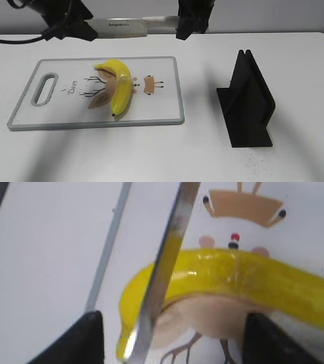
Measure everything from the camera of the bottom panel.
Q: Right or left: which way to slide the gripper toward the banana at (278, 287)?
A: right
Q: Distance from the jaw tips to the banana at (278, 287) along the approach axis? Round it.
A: 5 in
